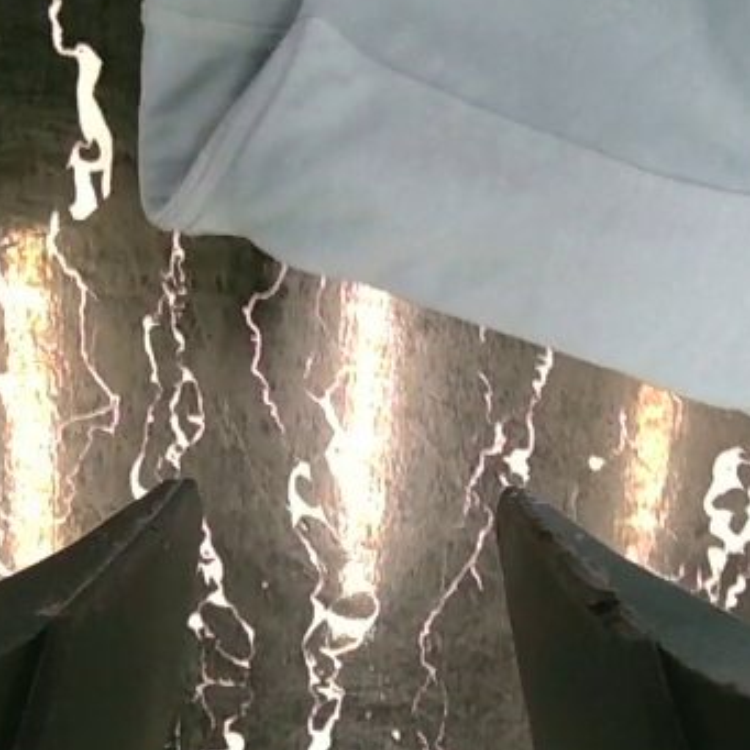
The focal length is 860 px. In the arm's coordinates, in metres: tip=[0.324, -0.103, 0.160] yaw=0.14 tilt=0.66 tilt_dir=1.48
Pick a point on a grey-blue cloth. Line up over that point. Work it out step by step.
Grey-blue cloth: at (704, 128)
Where the gripper would land: (274, 354)
Gap right in the picture ≈ 0.147 m
Gap up in the picture ≈ 0.078 m
Picture right, in the arm's axes = (cos(yaw), sin(yaw)) = (cos(0.14), sin(0.14)) = (0.990, 0.140)
Picture up, in the arm's axes = (-sin(yaw), cos(yaw)) = (-0.140, 0.990)
Move = gap right · picture right + gap up · picture up = 0.147 · (0.990, 0.140) + 0.078 · (-0.140, 0.990) = (0.135, 0.098) m
Goal = tip + move = (0.324, -0.103) + (0.135, 0.098) = (0.459, -0.005) m
Distance to move = √(0.135² + 0.098²) = 0.167 m
Lined up already (within 0.02 m)? 0.167 ≥ 0.02, so no
